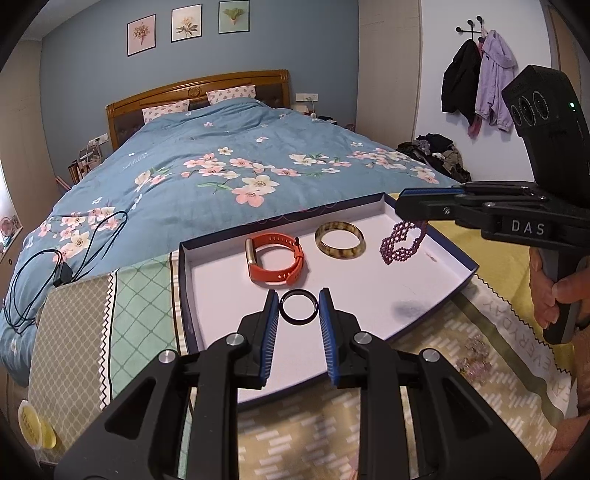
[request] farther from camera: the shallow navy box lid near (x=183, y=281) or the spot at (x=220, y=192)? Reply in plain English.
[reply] Out of the shallow navy box lid near (x=183, y=281) and the spot at (x=220, y=192), the one further from the camera is the spot at (x=220, y=192).
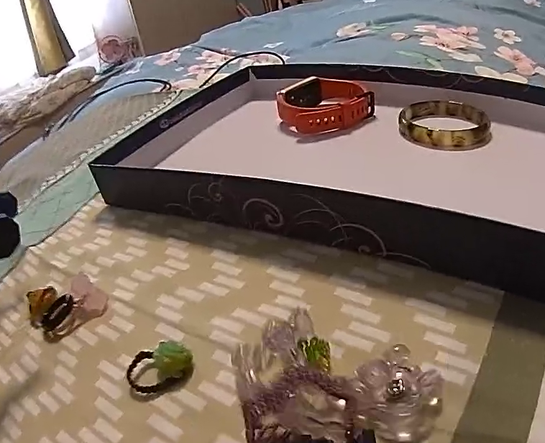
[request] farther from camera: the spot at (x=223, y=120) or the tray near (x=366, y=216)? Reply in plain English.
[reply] Out of the spot at (x=223, y=120) and the tray near (x=366, y=216), the one further from the camera is the spot at (x=223, y=120).
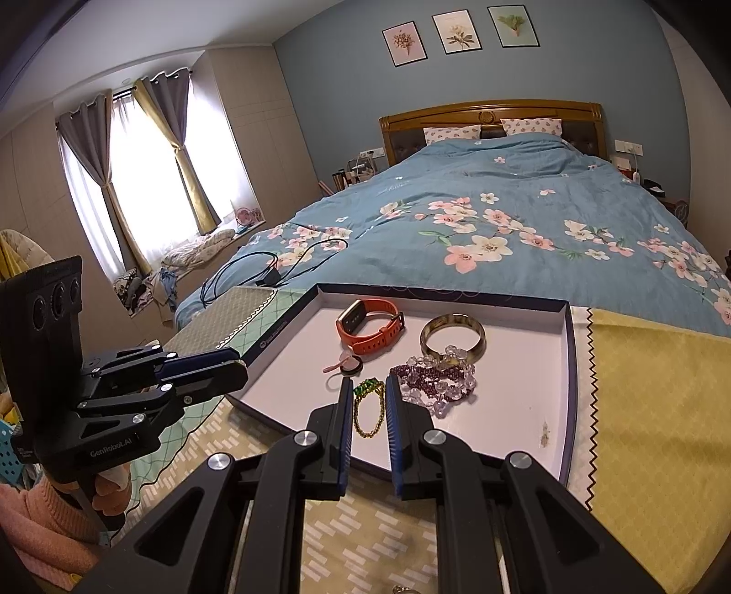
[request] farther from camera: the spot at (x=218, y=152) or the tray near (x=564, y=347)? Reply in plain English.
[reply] Out of the spot at (x=218, y=152) and the tray near (x=564, y=347), the one further from the camera is the spot at (x=218, y=152).
